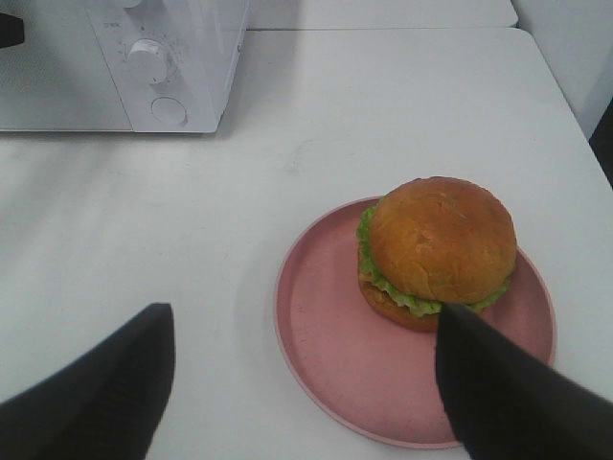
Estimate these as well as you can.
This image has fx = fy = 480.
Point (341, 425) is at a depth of 13 in.
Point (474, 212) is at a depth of 12 in.
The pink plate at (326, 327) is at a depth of 15 in.
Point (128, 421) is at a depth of 4 in.
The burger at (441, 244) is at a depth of 12 in.
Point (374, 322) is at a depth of 15 in.
